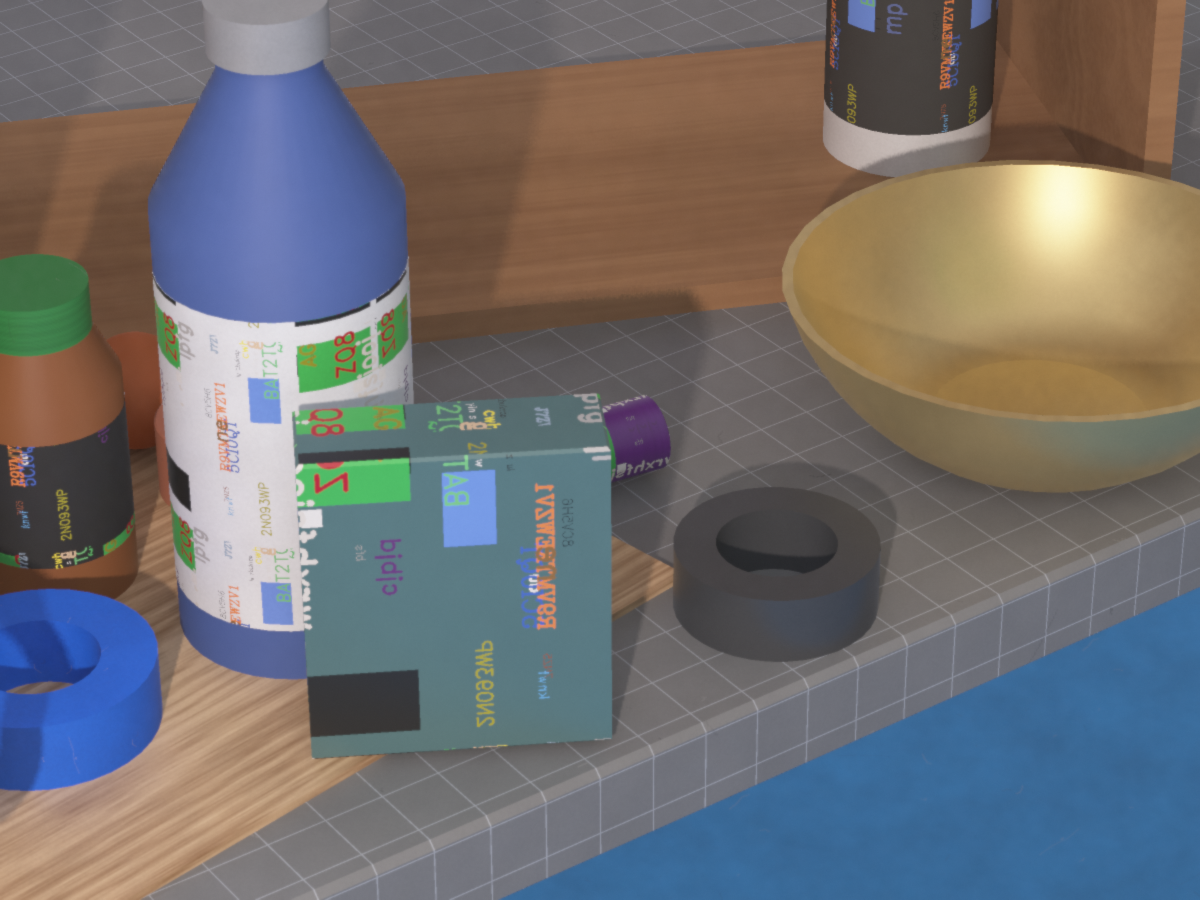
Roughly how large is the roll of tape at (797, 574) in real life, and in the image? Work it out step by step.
True size ≈ 5.3 cm
Edge pixels: (673, 574), (879, 574)
Size in pixels = 879 − 673 = 206 px
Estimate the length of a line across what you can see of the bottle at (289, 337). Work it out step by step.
True size ≈ 6.2 cm
Edge pixels: (158, 343), (410, 332)
Size in pixels = √((410 − 158)² + (343 − 332)²) = 252 px
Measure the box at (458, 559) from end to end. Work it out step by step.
True size ≈ 8.9 cm
Edge pixels: (449, 402), (469, 748)
Size in pixels = √((469 − 449)² + (748 − 402)²) = 347 px
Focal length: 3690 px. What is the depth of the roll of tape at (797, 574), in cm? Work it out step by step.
Distance from the camera = focal length × true size ÷ size in pixels = 3690 × 5.3 ÷ 206 = 94.9 cm
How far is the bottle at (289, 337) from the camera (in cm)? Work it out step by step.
Distance from the camera = focal length × true size ÷ size in pixels = 3690 × 6.2 ÷ 252 = 90.8 cm
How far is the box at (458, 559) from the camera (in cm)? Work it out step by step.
Distance from the camera = focal length × true size ÷ size in pixels = 3690 × 8.9 ÷ 347 = 94.6 cm
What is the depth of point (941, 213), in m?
1.083
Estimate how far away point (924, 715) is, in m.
2.433
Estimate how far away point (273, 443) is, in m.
0.904
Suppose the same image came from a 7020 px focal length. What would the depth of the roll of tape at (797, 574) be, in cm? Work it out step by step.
Distance from the camera = focal length × true size ÷ size in pixels = 7020 × 5.3 ÷ 206 = 180.6 cm
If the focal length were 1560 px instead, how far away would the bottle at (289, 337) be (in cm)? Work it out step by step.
Distance from the camera = focal length × true size ÷ size in pixels = 1560 × 6.2 ÷ 252 = 38.4 cm
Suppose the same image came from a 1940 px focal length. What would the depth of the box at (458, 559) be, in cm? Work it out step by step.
Distance from the camera = focal length × true size ÷ size in pixels = 1940 × 8.9 ÷ 347 = 49.8 cm
